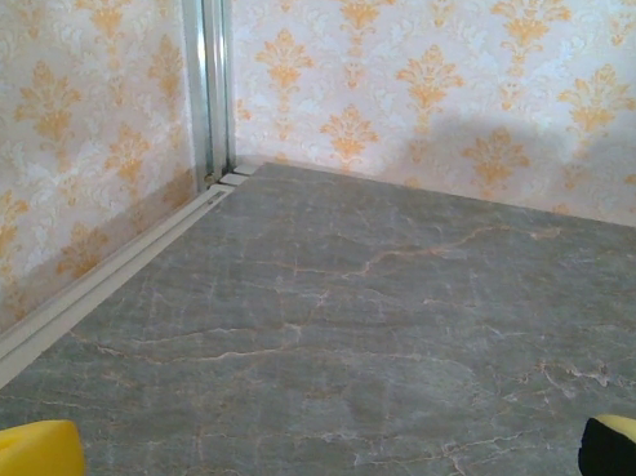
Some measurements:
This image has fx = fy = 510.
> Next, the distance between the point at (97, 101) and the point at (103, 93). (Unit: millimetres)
About 9 mm.
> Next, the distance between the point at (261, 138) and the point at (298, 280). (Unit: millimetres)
About 248 mm.
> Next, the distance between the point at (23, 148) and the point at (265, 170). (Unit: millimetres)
About 220 mm.
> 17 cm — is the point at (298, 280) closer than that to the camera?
No
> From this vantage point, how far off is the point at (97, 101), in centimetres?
It's 40.2 cm away.
